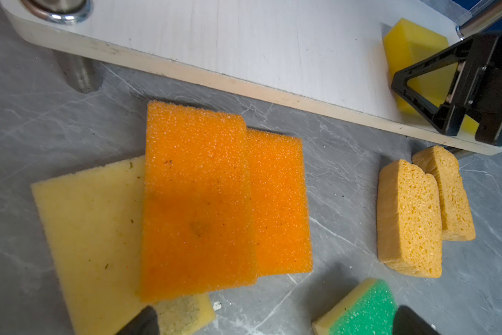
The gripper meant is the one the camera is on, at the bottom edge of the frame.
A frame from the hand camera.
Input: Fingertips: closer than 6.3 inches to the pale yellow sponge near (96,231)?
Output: yep
